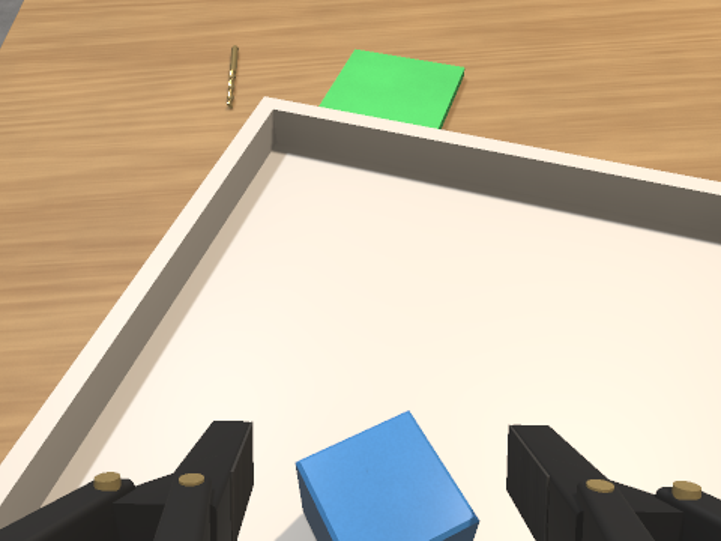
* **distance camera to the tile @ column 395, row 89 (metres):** 0.345
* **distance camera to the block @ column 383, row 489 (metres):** 0.175
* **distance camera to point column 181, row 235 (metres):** 0.256
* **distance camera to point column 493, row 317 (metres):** 0.255
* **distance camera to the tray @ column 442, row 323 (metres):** 0.253
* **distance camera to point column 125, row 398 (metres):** 0.231
